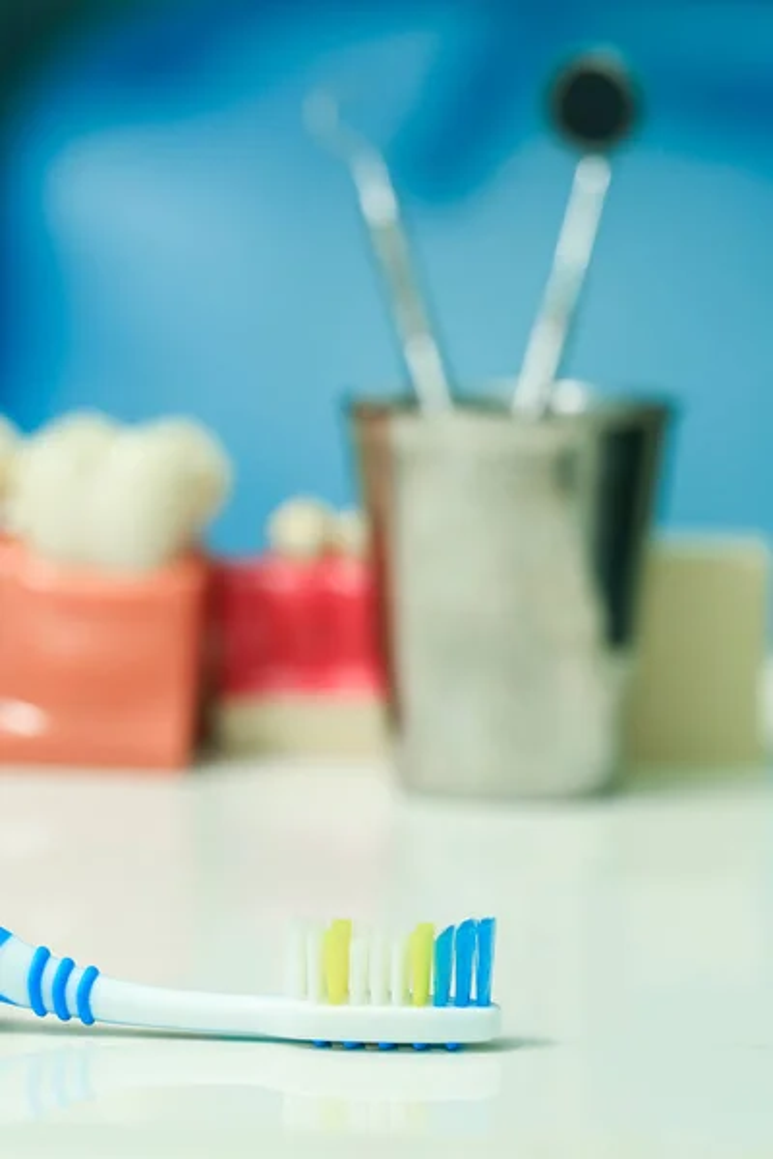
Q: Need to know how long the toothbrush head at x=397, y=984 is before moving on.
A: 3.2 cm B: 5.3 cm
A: A: 3.2 cm
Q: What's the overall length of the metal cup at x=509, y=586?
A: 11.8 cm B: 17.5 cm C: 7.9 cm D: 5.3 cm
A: C: 7.9 cm
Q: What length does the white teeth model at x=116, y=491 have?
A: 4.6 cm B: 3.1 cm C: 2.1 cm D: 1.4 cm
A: A: 4.6 cm
